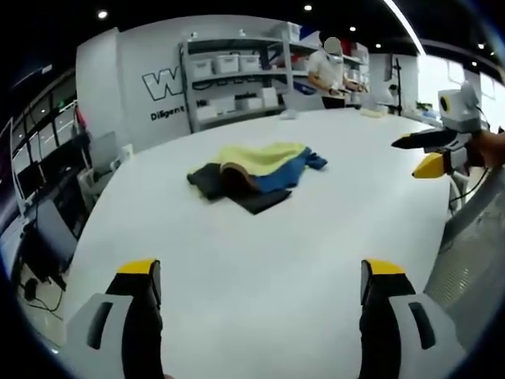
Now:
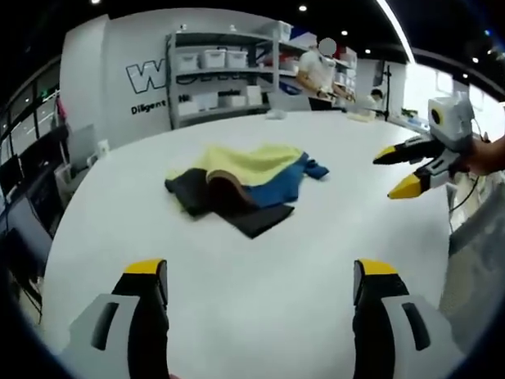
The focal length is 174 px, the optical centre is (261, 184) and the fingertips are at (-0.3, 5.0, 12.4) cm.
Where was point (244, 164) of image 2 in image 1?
[252, 158]
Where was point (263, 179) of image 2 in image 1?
[269, 170]
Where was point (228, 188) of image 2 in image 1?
[237, 177]
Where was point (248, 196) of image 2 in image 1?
[254, 183]
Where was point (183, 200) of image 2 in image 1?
[203, 188]
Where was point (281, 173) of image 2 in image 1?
[284, 164]
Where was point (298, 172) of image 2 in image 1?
[300, 164]
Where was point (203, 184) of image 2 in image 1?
[218, 175]
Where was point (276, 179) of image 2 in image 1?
[280, 170]
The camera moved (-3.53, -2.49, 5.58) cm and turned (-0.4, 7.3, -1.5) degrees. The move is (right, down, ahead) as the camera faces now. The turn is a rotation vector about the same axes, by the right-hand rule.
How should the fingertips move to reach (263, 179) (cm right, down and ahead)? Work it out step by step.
Match in image 1: (269, 170)
Lens distortion: small
Corrected for the turn = (269, 170) rotated by (0.4, -7.3, 1.5) degrees = (247, 169)
Parallax in x = 247 - 263 = -16 px
Pixels from centre = 247 - 261 = -14 px
Depth = (focal length * move right - pixels from centre * move ahead) / parallax = (174 * (-3.53) - (-14) * 5.58) / (-16) = (-614.22 - (-78.12)) / (-16) = -536.1 / (-16) = 33.5 cm
Right of the camera = (x - centre x) * depth / focal length = (263 - 261) * 33.5 / 174 = 0.4 cm
Down from the camera = (y - centre y) * depth / focal length = (179 - 184) * 33.5 / 174 = -1.0 cm
From the fingertips = (right, down, depth) - fingertips = (0.4, -1.0, 33.5) - (-0.3, 5.0, 12.4) = (0.7, -6.0, 21.1) cm
If I closed now, would that point be between the fingertips? no
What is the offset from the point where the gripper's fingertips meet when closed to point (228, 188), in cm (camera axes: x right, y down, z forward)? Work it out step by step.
Match in image 1: (237, 177)
Lens distortion: too large to triangulate
Depth ≈ 27.4 cm
Right of the camera ≈ -5.4 cm
Down from the camera ≈ 0.6 cm
From the fingertips = (right, down, depth) - fingertips = (-5.4, 0.6, 27.4) - (-0.3, 5.0, 12.4) = (-5.1, -4.4, 15.0) cm
If I closed now, would that point be between the fingertips? no
